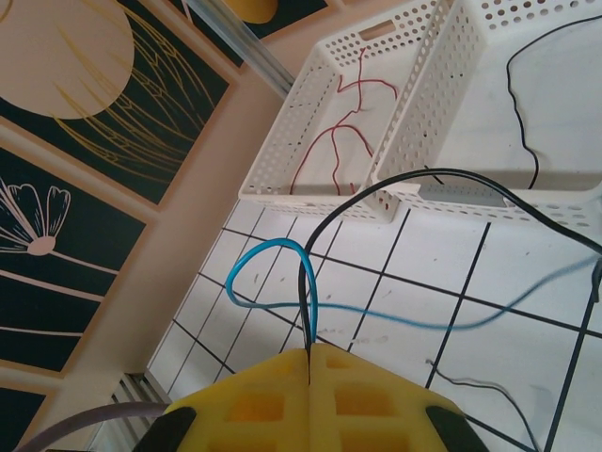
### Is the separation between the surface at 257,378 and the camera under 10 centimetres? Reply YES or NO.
YES

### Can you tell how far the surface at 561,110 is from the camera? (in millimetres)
Its depth is about 382 millimetres.

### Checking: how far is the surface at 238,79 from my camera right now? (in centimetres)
It's about 82 centimetres away.

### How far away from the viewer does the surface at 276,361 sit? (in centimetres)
8 centimetres or so.

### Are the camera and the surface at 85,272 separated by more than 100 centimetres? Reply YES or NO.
NO

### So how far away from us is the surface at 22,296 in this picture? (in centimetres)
62 centimetres or so.

